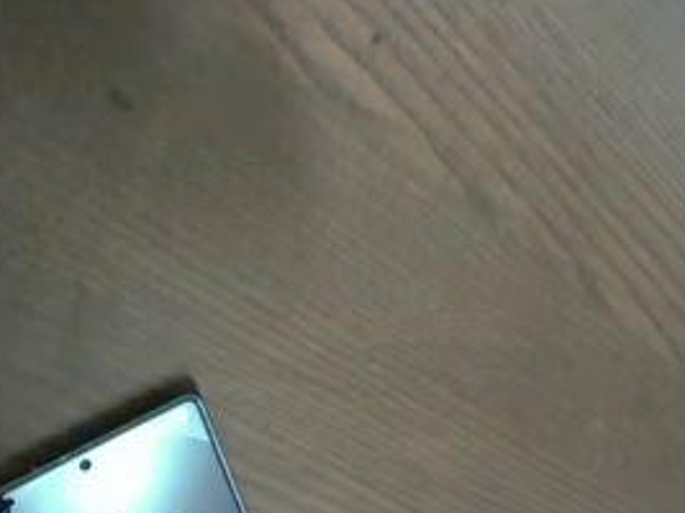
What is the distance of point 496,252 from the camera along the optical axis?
1.190ft

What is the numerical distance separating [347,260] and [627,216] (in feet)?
0.59

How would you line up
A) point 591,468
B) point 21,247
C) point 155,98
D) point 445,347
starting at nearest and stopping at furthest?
1. point 21,247
2. point 155,98
3. point 445,347
4. point 591,468

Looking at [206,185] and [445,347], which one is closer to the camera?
[206,185]

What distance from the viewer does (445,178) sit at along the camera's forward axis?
1.139ft

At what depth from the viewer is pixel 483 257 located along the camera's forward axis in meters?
0.36

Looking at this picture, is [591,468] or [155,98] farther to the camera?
[591,468]

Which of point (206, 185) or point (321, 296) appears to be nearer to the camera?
point (206, 185)

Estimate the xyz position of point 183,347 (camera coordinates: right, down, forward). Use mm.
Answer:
(-50, 30, 277)

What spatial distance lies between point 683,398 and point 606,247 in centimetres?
10.7

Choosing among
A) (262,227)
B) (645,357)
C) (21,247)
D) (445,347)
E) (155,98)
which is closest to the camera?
(21,247)

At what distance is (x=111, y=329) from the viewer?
264 millimetres

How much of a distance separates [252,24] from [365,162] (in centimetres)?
6.5

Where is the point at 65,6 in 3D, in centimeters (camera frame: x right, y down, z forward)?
(-8.1, -7.4, 26.1)

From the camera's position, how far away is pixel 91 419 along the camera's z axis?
259 mm

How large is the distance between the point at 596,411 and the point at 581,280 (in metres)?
0.07

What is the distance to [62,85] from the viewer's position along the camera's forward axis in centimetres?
25.9

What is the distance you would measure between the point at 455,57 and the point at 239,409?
172mm

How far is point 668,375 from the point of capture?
437 mm

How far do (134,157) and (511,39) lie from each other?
0.19m

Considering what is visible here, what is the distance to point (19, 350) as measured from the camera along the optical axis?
0.25m

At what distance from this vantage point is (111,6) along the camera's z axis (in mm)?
269

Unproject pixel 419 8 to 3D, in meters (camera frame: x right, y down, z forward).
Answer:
(0.032, -0.101, 0.342)
